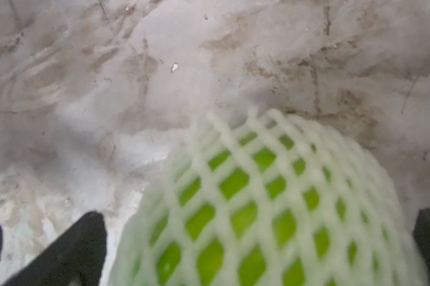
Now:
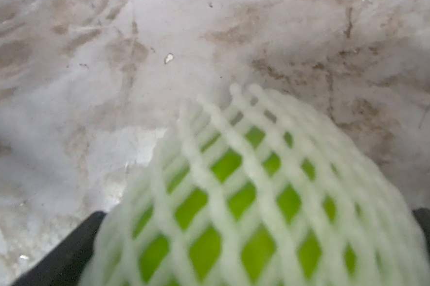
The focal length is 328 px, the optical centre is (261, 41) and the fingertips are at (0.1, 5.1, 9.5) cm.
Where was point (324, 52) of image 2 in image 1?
[307, 49]
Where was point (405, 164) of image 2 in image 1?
[391, 149]
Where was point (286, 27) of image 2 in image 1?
[271, 31]
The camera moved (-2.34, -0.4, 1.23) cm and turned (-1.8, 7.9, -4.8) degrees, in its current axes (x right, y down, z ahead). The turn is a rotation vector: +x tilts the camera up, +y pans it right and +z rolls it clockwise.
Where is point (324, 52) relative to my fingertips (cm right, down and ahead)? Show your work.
Match in image 1: (307, 49)
Lens distortion: small
Without the rotation = (307, 49) rotated by (1.8, -7.9, 4.8) degrees = (261, 41)
Disparity in x = 261 − 324 = -63 px
Pixels from centre = 261 − 261 = 0 px
Depth = (focal length × move right − pixels from centre × move ahead) / disparity = (328 × (-2.34) − 0 × 1.23) / (-63) = (-767.52 − 0) / (-63) = -767.52 / (-63) = 12.2 cm
Right of the camera = (x − centre x) × depth / focal length = (324 − 261) × 12.2 / 328 = 2.3 cm
Down from the camera = (y − centre y) × depth / focal length = (52 − 41) × 12.2 / 328 = 0.4 cm
From the fingertips = (right, down, depth) − fingertips = (2.3, 0.4, 12.2) − (0.1, 5.1, 9.5) = (2.2, -4.7, 2.7) cm
Between the fingers? no
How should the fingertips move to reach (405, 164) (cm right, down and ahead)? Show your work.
Match in image 1: (391, 149)
Lens distortion: small
Without the rotation = (391, 149) rotated by (1.8, -7.9, 4.8) degrees = (332, 142)
Disparity in x = 332 − 405 = -73 px
Pixels from centre = 332 − 261 = 71 px
Depth = (focal length × move right − pixels from centre × move ahead) / disparity = (328 × (-2.34) − 71 × 1.23) / (-73) = (-767.52 − 87.33) / (-73) = -854.85 / (-73) = 11.7 cm
Right of the camera ≈ 5.2 cm
Down from the camera ≈ 4.1 cm
From the fingertips = (right, down, depth) − fingertips = (5.2, 4.1, 11.7) − (0.1, 5.1, 9.5) = (5.1, -1.0, 2.2) cm
Between the fingers? no
